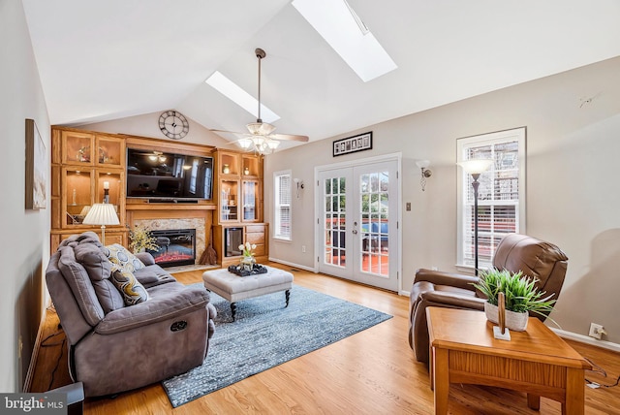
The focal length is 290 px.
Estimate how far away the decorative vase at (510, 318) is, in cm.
160.7
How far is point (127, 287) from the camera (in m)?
2.135
